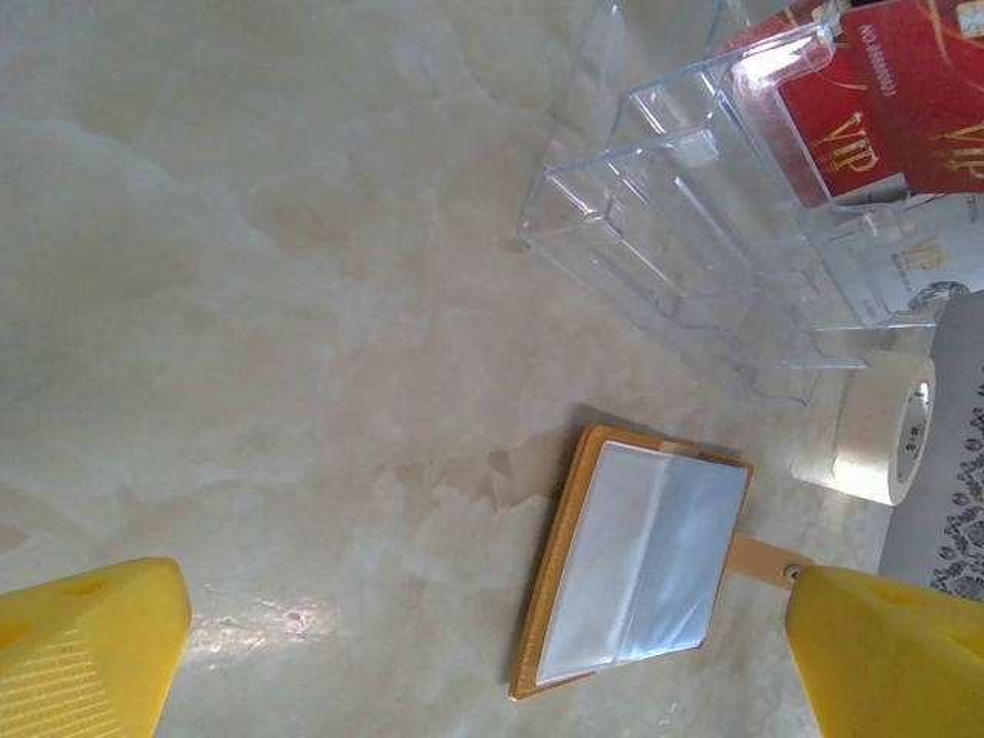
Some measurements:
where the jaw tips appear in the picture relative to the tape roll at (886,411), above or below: below
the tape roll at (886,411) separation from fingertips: 17.3 inches
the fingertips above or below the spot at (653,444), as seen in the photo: below
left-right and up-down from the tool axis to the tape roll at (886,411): 11.2 inches right, then 5.4 inches down
